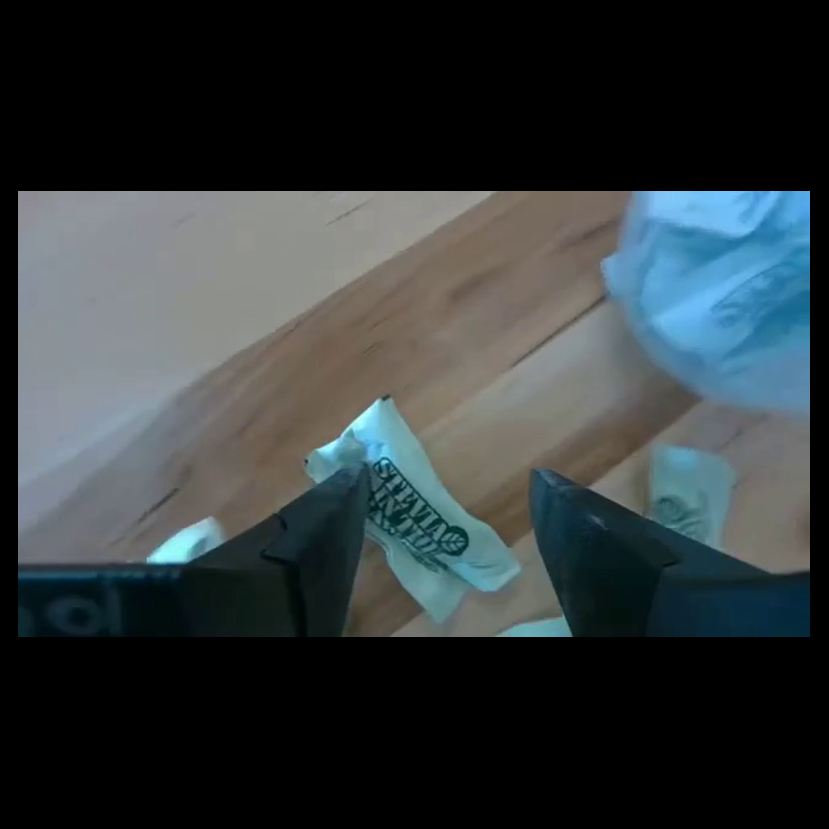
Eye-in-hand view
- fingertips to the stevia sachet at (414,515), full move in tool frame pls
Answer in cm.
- It needs 1.1 cm to the left, 0.5 cm down and 0.6 cm back.
